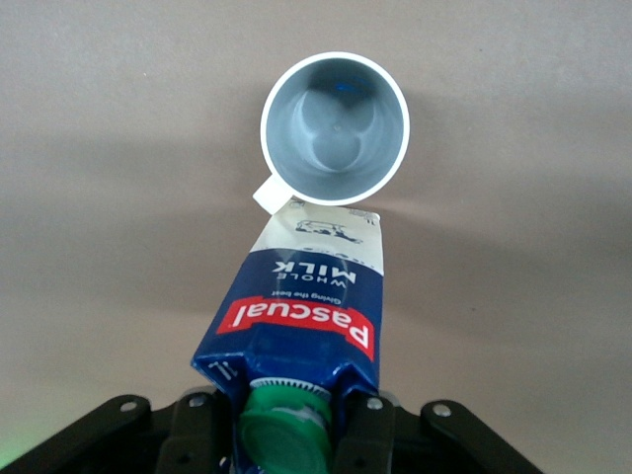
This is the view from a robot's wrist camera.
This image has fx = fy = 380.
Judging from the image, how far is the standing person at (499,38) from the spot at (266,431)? not found
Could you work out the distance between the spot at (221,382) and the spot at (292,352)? 2.9 centimetres
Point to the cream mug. (335,127)
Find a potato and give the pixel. no potato in this image
